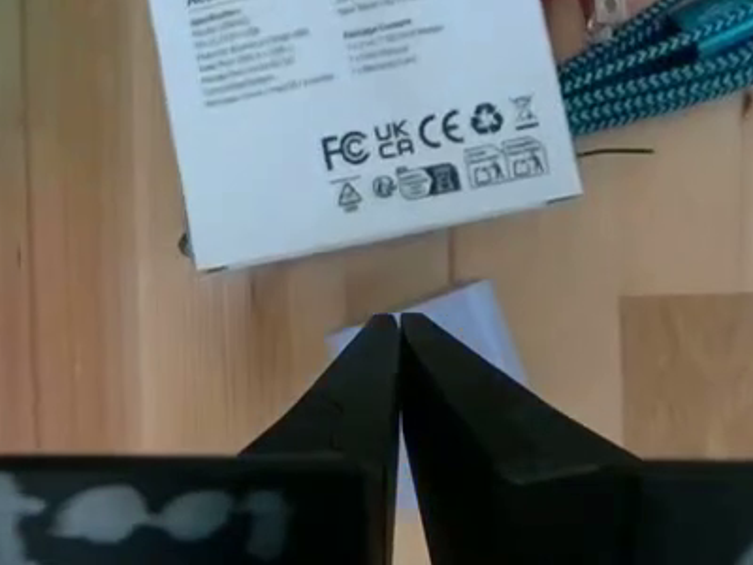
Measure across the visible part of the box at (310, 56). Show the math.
True size ≈ 8.1 cm
Endpoints: (165, 82), (543, 17)
Size in the image = sqrt((543 - 165)^2 + (82 - 17)^2) = 384 px
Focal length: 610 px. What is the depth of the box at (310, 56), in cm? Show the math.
Distance = focal length * true size / size in the image = 610 * 8.1 / 384 = 12.9 cm
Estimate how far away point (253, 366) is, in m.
0.170
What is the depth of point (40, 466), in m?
0.035
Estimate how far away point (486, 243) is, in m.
0.163
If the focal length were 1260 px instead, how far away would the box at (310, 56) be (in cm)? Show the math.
Distance = focal length * true size / size in the image = 1260 * 8.1 / 384 = 26.6 cm
